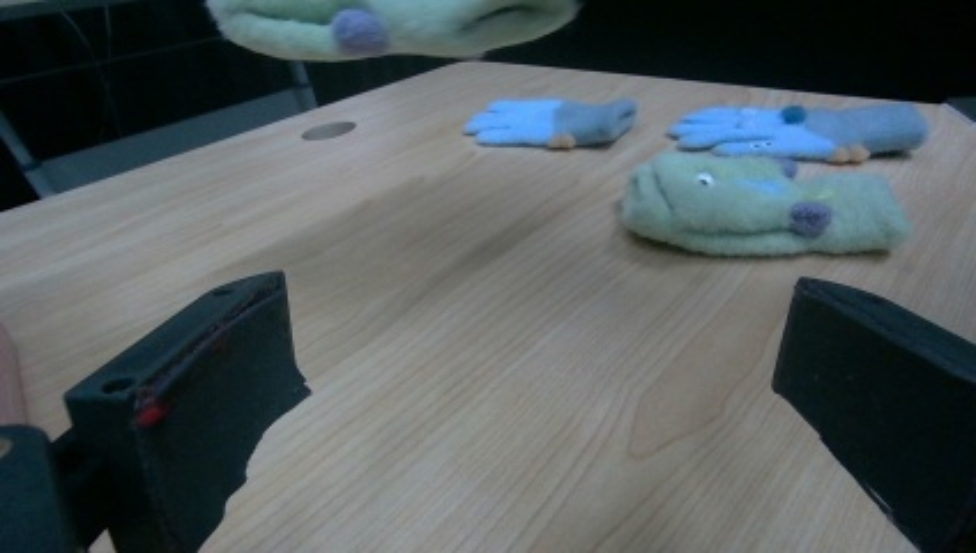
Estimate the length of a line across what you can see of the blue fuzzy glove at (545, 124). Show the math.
Physical size ≈ 13.0 cm
Endpoints: (466, 124), (631, 124)
Size in the image = 631 - 466 = 165 px
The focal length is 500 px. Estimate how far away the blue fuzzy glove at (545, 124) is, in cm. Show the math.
Distance from the camera = focal length · physical size / size in the image = 500 · 13.0 / 165 = 39.4 cm
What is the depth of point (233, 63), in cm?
157.7
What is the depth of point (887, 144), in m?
0.279
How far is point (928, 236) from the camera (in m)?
0.219
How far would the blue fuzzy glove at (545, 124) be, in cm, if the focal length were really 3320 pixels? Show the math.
Distance from the camera = focal length · physical size / size in the image = 3320 · 13.0 / 165 = 261.6 cm
